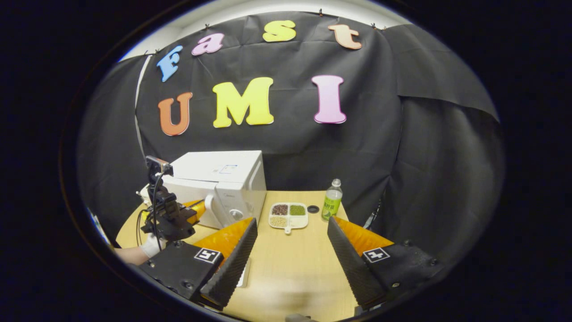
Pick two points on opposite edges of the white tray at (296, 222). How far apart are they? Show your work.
Physical span ≈ 16.2 cm
Opposite edges: (268, 218), (308, 218)
Span in pixels = 308 - 268 = 40 px
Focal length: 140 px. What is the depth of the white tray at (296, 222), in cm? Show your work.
Distance = focal length × physical span / span in pixels = 140 × 16.2 / 40 = 56.7 cm
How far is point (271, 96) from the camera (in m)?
0.671
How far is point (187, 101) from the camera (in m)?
0.646
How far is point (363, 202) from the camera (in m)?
0.902
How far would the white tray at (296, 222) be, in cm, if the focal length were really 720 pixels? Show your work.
Distance = focal length × physical span / span in pixels = 720 × 16.2 / 40 = 291.6 cm
